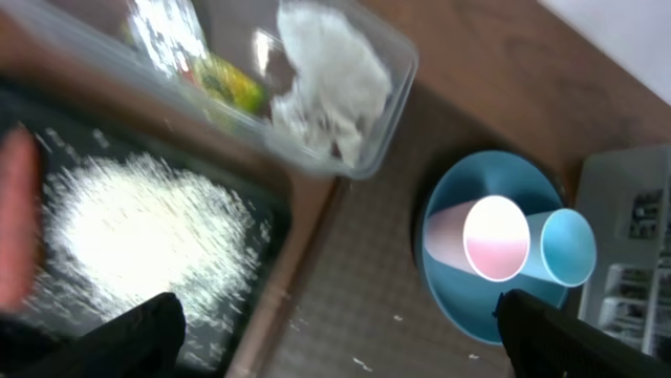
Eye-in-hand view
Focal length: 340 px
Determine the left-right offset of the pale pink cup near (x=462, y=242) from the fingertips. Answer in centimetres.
10.9 centimetres right

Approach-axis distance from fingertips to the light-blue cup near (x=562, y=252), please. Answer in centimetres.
22.3 centimetres

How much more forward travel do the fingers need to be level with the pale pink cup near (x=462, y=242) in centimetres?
17.5 centimetres

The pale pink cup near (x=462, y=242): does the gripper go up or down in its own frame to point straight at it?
down

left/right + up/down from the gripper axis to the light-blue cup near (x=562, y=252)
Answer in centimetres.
23.9 centimetres right; 14.6 centimetres down

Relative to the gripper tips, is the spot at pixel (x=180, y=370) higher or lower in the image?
lower

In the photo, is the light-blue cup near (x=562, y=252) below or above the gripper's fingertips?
above

